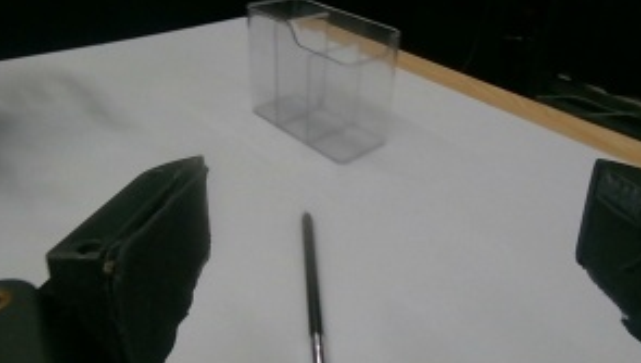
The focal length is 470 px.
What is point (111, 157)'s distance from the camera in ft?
1.262

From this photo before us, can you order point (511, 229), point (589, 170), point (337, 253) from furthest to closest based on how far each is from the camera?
point (589, 170) > point (511, 229) > point (337, 253)

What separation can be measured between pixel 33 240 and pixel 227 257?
0.402 ft

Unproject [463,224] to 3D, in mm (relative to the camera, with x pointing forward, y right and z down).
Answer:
(331, 102, 31)

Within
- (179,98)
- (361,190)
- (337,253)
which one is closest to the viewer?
(337,253)

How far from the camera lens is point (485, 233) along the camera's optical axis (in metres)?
0.322

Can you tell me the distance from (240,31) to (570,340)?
552 mm

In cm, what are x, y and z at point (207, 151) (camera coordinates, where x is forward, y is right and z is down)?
(39.7, -9.3, -2.6)

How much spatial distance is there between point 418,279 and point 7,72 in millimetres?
479

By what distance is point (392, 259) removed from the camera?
301mm

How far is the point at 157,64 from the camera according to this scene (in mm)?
544

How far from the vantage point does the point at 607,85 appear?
6.134 feet

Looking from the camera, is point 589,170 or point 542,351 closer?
point 542,351

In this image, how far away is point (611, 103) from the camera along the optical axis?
193.5 centimetres

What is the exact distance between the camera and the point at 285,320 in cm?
26.1

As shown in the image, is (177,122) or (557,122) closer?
(177,122)

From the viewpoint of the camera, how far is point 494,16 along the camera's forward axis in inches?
59.64

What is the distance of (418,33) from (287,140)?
55.87 inches

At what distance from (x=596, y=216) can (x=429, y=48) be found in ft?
5.653

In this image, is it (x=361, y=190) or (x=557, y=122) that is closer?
(x=361, y=190)

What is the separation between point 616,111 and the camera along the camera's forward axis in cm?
185.1

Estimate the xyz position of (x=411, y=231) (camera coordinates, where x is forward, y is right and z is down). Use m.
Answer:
(0.323, 0.063, 0.034)

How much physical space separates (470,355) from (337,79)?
20.7cm
